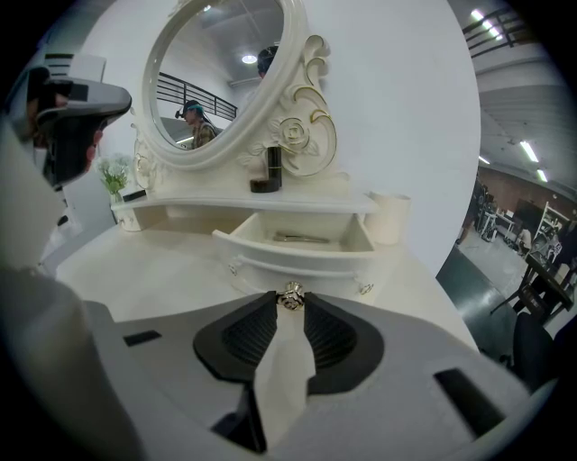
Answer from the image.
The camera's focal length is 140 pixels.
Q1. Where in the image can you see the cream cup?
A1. (388, 219)

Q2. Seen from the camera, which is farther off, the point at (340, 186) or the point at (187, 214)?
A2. the point at (187, 214)

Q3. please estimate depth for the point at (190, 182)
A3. ~31.5 cm

